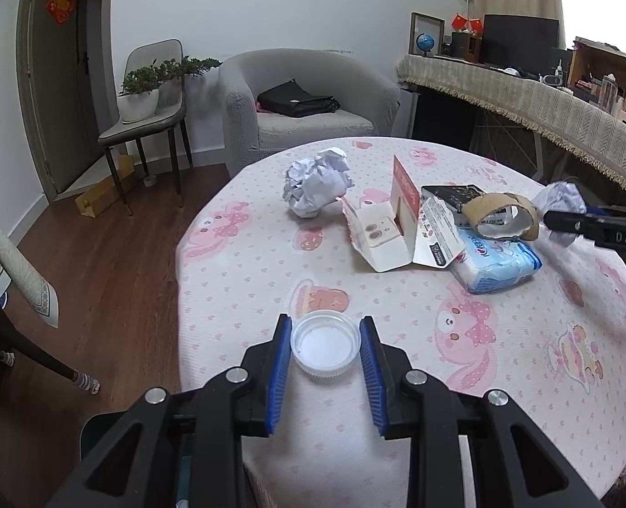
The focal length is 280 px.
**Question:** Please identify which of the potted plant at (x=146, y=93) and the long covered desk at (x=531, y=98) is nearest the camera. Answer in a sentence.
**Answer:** The long covered desk sits closer.

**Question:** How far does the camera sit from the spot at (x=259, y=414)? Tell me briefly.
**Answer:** 65 millimetres, roughly.

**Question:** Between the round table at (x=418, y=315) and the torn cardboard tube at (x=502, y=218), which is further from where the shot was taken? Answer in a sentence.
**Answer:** The torn cardboard tube is the farther one.

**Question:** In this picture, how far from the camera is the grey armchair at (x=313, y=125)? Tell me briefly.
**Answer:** Approximately 992 millimetres.

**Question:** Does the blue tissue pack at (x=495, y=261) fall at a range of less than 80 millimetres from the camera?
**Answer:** No

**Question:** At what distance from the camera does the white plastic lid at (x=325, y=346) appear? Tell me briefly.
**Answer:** Close to 125 millimetres.

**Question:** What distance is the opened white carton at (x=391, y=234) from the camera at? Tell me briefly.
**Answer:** 206 millimetres from the camera.

